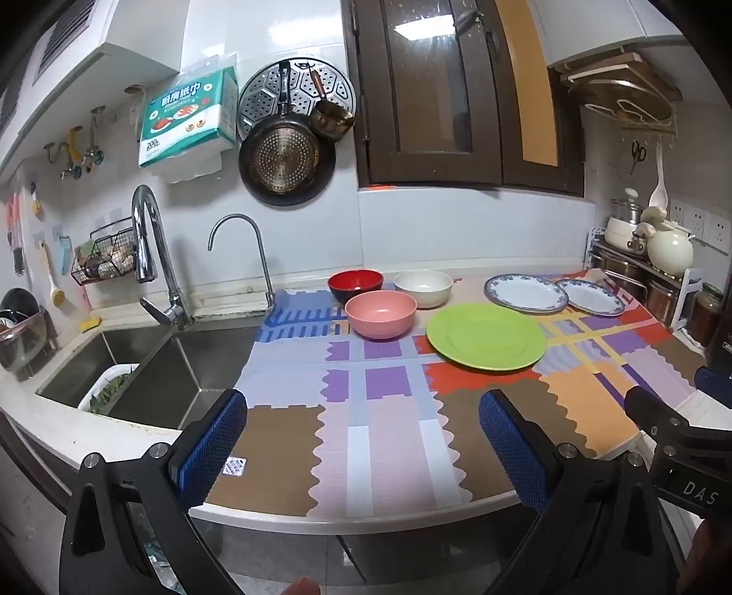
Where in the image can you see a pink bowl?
[381,314]

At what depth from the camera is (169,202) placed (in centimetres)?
57.5

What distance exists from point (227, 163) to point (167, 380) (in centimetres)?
54.3

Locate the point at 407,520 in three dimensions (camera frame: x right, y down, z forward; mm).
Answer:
(42, 197, 209)

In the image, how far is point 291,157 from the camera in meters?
0.523

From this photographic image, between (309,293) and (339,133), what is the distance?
0.378m

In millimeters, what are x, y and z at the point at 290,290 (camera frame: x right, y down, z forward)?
(-181, -52, 689)

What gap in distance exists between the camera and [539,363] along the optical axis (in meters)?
0.382

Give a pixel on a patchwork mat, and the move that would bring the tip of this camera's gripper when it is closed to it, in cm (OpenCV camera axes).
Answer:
(380, 430), offset (2.1, 10.7, 18.1)

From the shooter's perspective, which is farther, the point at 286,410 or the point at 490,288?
the point at 490,288

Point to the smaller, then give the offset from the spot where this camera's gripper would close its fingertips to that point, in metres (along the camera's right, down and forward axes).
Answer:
(590, 296), offset (0.602, -0.073, 0.432)

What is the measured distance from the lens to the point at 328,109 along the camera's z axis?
46.5cm

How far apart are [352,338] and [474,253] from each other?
41.2 centimetres

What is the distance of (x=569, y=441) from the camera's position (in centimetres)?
24.3

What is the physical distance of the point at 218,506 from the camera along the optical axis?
213 millimetres

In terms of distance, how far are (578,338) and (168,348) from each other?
0.911 meters

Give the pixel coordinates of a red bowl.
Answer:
[356, 285]

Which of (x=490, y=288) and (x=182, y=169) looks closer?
(x=182, y=169)

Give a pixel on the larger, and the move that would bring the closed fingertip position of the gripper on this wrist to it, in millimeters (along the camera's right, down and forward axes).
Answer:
(526, 293), offset (399, -78, 471)

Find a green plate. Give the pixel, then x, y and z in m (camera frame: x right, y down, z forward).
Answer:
(486,337), at (0.217, 0.045, 0.460)

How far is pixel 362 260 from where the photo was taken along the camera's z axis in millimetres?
683

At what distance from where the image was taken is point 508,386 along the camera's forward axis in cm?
35.0

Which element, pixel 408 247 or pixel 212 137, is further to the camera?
pixel 408 247
